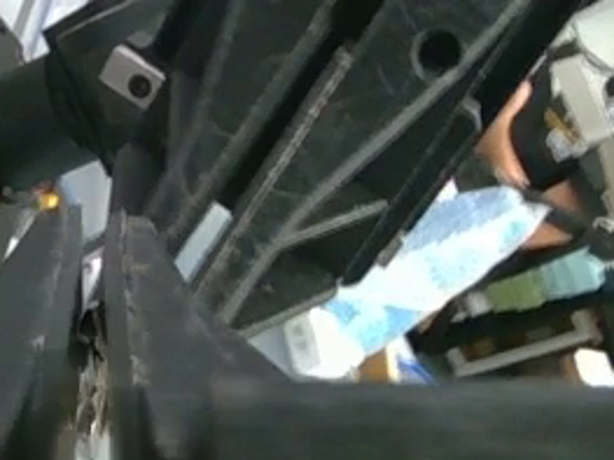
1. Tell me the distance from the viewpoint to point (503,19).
Around 184 mm.
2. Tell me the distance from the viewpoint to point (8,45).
Around 580 mm.
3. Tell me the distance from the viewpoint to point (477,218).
Around 1002 mm.
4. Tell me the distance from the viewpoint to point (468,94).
Around 205 mm.
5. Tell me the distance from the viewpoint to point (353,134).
Around 178 mm.
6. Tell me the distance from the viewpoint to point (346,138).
Around 178 mm.
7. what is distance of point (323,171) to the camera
Around 176 mm.
